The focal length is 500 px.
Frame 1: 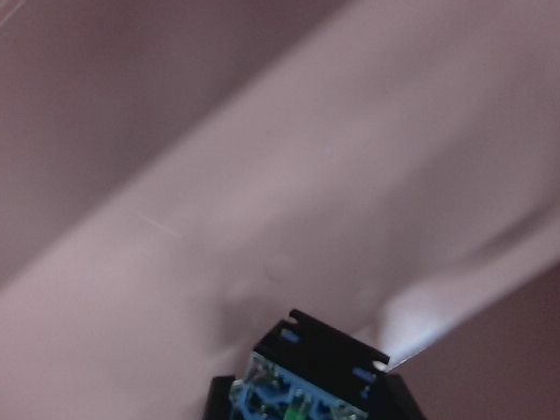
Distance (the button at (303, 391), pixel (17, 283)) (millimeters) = 110
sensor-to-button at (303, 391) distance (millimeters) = 114
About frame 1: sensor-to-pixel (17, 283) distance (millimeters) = 166
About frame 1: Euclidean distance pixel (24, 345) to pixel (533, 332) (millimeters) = 173
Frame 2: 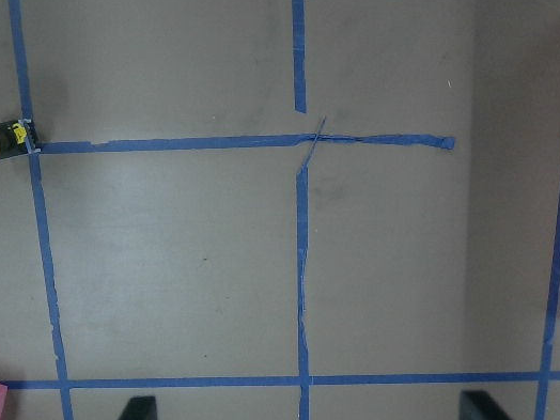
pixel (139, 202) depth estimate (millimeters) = 455
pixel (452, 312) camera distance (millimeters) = 476
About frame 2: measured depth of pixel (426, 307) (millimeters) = 475
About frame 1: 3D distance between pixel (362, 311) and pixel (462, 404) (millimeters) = 48
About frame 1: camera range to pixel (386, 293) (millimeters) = 159
